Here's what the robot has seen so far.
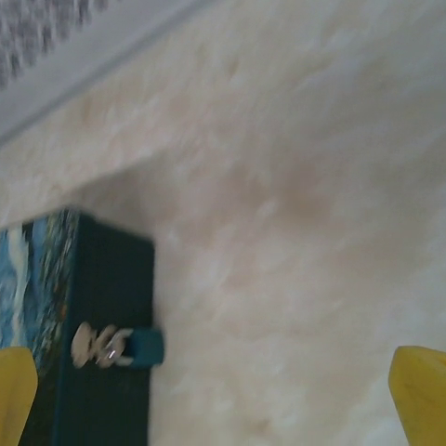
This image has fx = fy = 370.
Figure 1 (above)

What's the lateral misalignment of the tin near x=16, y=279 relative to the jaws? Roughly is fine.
Left by 132mm
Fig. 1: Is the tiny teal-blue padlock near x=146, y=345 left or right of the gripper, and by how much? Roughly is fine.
Left by 43mm
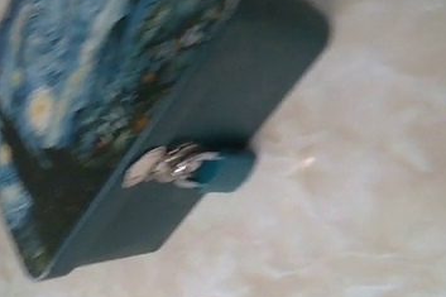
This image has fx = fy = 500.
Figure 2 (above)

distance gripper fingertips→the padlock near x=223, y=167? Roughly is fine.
139mm
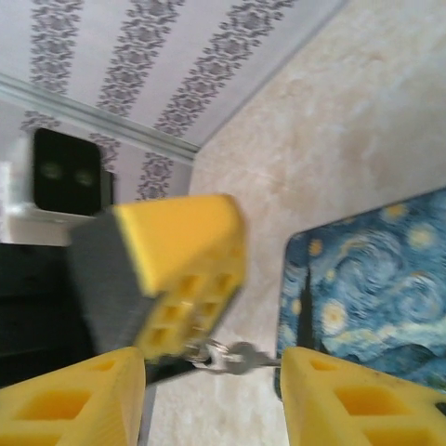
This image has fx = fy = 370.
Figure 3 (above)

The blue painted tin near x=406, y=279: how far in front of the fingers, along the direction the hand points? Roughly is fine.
97mm
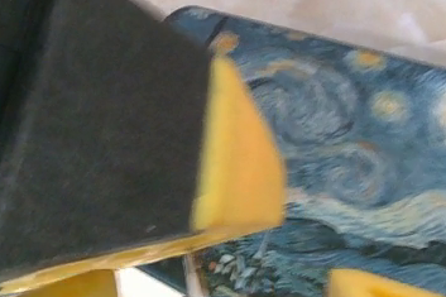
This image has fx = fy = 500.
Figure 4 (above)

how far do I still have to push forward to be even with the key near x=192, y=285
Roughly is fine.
76mm
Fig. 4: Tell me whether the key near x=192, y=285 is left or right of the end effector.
Left
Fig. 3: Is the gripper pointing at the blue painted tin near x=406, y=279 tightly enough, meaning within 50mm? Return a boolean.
False
